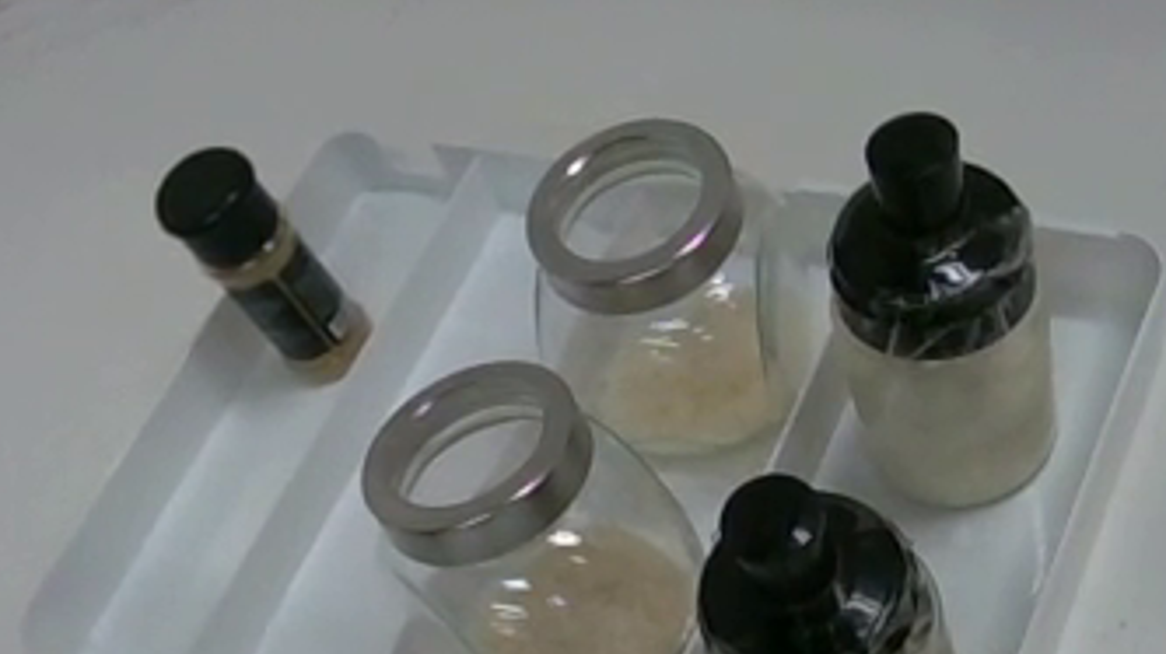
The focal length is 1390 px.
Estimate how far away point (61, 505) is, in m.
0.601
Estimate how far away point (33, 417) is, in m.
0.634
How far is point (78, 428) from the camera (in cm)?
62.1
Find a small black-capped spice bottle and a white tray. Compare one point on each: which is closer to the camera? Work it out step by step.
Small black-capped spice bottle: pixel (218, 208), depth ≈ 50.0 cm
White tray: pixel (225, 582), depth ≈ 55.2 cm
Comparison: 50.0 < 55.2
Answer: small black-capped spice bottle
